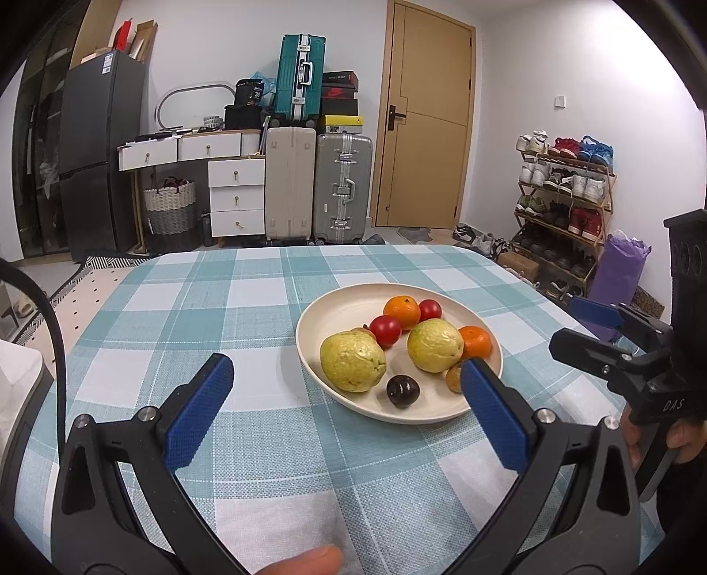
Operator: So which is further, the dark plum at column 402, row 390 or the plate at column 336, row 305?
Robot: plate
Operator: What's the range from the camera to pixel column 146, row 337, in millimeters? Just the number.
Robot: 222
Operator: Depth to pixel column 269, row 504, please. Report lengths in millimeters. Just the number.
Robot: 115
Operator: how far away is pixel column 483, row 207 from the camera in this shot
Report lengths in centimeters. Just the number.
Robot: 236
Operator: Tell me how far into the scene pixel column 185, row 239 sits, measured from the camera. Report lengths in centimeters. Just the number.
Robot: 149
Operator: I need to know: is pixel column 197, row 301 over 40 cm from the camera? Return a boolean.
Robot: false
